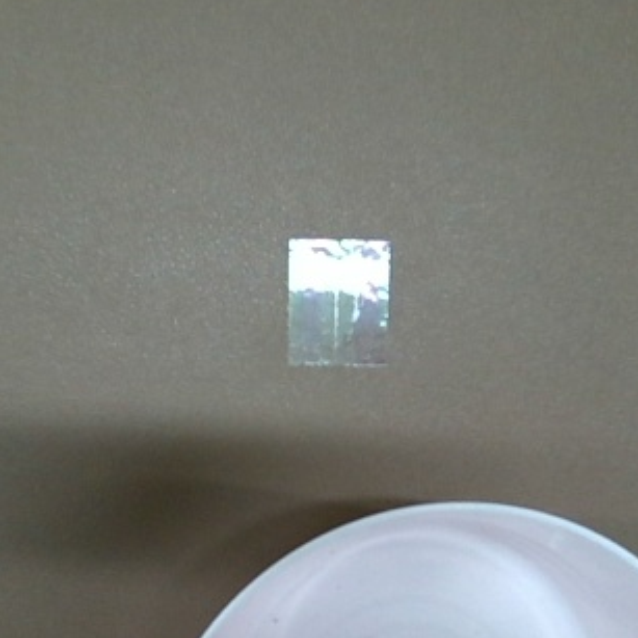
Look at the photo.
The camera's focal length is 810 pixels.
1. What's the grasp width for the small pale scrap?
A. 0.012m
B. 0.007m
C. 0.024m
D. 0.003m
C.
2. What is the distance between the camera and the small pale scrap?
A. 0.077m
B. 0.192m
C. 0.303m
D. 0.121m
B.
